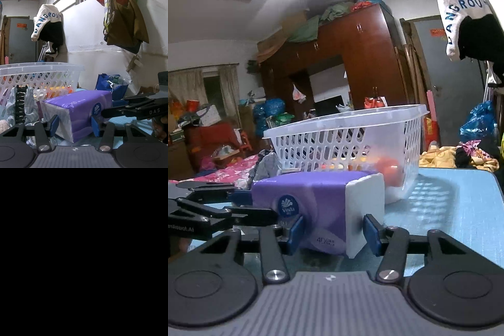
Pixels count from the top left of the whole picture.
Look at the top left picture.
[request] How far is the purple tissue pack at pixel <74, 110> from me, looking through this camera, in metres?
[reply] 0.13
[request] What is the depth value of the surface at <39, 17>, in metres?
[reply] 1.03
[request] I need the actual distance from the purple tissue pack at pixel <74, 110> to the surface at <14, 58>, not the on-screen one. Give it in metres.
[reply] 2.71
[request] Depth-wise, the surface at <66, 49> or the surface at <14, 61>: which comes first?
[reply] surface at <66, 49>
